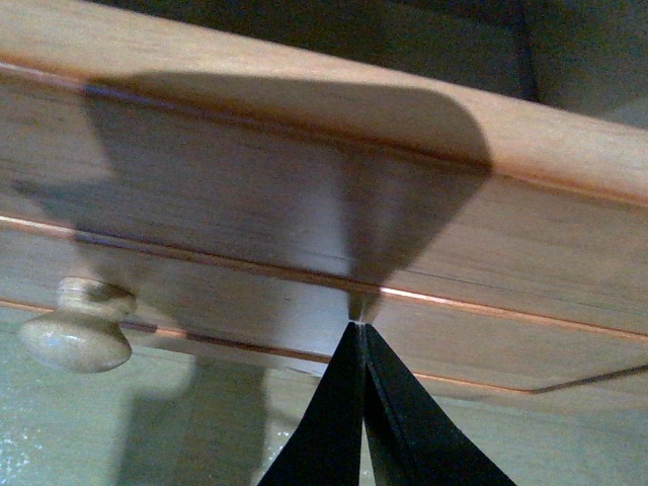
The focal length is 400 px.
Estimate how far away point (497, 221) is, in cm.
6.0
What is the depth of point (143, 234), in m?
0.076
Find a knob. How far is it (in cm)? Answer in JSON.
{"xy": [76, 325], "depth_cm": 9.4}
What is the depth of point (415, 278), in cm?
8.2
